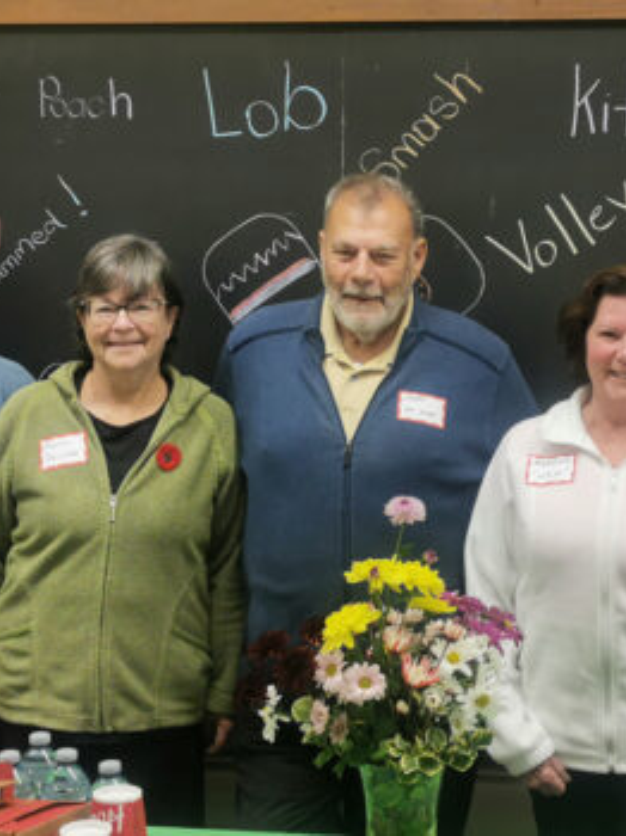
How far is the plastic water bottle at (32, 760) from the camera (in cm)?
157.3
